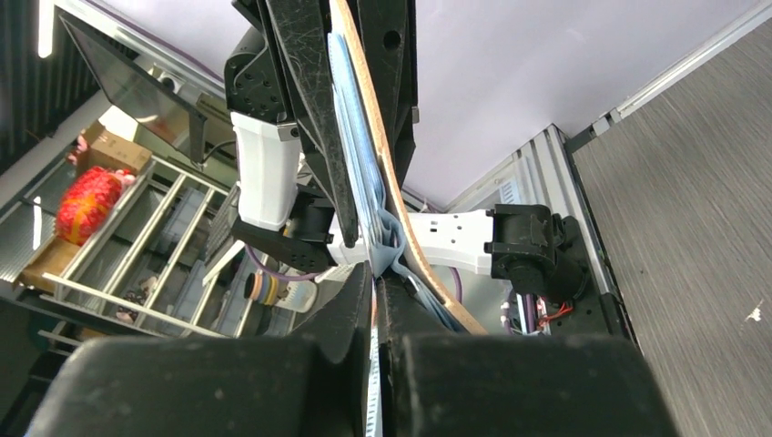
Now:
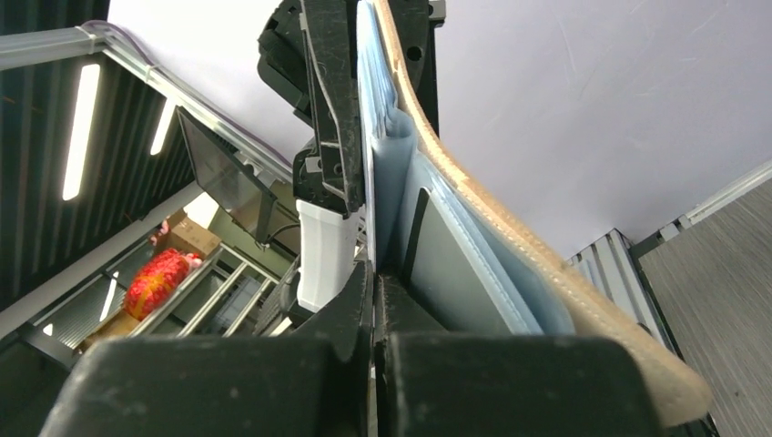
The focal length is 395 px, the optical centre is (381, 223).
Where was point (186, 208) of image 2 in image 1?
[101, 119]
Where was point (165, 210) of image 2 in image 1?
[76, 124]
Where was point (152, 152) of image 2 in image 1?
[41, 54]
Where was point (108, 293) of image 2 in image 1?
[35, 221]
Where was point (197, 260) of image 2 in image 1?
[129, 177]
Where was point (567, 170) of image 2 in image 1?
[509, 67]
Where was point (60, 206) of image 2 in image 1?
out of view
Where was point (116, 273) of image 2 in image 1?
[37, 199]
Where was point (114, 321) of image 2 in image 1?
[50, 249]
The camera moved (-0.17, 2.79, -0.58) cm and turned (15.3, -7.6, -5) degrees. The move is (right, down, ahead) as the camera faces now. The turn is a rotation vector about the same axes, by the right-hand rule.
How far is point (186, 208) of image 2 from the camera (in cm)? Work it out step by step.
Same point in image 1: (101, 119)
Lens distortion: small
With the camera's turn undone = (101, 119) rotated by (-15.3, 7.6, 5) degrees = (186, 211)
Disparity in y = 211 - 208 = 3 px, too small to triangulate
Depth by eye ≈ 423.6 cm
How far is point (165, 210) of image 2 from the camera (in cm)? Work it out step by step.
Same point in image 1: (76, 124)
Lens distortion: small
With the camera's turn undone = (76, 124) rotated by (-15.3, 7.6, 5) degrees = (165, 214)
Disparity in y = 214 - 210 = 4 px, too small to triangulate
Depth by eye ≈ 422.2 cm
